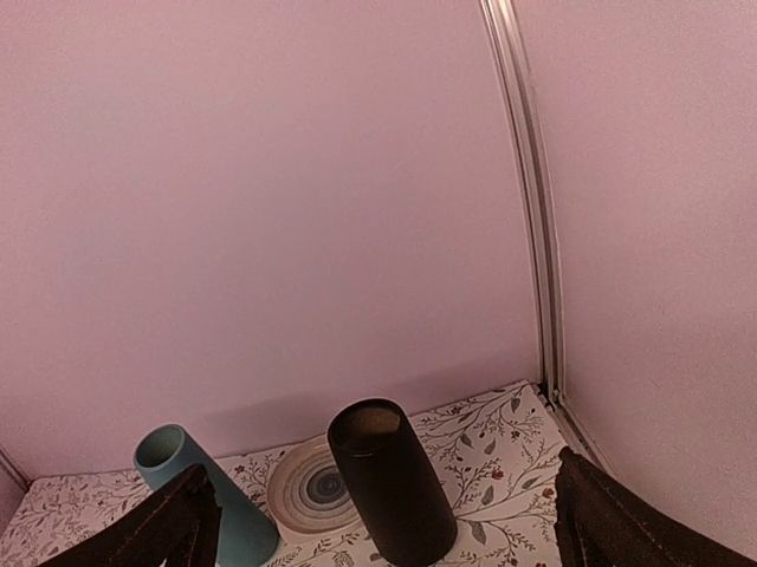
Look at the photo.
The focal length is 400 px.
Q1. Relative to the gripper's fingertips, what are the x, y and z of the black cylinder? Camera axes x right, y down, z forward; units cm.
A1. (-0.1, 8.8, 21.2)

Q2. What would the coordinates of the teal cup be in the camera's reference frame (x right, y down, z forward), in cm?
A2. (-15.7, 30.8, 39.8)

